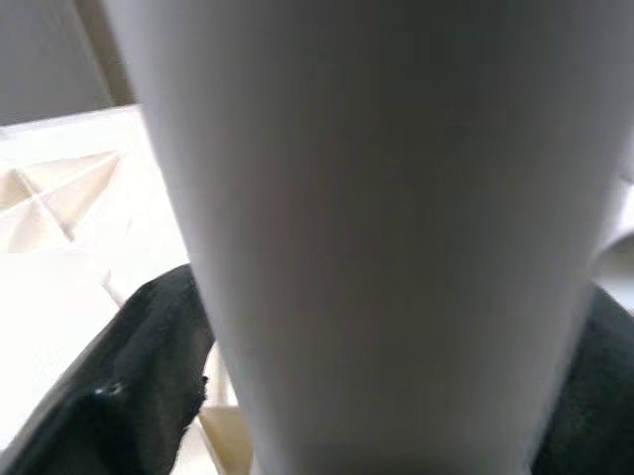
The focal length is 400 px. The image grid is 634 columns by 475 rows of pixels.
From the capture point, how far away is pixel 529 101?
41 mm

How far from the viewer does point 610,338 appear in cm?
5.9

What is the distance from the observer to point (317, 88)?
0.04 metres

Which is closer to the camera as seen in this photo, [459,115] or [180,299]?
[459,115]

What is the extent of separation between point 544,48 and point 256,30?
1.11 inches

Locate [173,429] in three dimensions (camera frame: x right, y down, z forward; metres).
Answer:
(-0.023, 0.032, 0.065)

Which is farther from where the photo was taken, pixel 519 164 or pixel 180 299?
pixel 180 299

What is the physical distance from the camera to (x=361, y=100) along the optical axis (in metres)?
0.04

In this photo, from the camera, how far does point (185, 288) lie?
0.07 meters

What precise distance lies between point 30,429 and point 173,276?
2.9 centimetres

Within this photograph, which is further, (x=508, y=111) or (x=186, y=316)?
(x=186, y=316)

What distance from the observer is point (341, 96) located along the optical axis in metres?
0.04

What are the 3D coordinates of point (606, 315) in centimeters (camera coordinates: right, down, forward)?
(4.5, 1.3, 6.2)

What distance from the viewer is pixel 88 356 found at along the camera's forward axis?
5.9 cm

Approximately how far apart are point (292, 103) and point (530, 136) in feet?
0.08

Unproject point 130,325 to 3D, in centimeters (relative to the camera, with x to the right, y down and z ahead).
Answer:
(-2.9, 1.4, 6.3)

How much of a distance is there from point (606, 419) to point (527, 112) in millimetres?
46

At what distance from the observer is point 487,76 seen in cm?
3.9

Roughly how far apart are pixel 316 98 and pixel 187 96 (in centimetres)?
1.7

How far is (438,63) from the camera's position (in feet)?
0.12
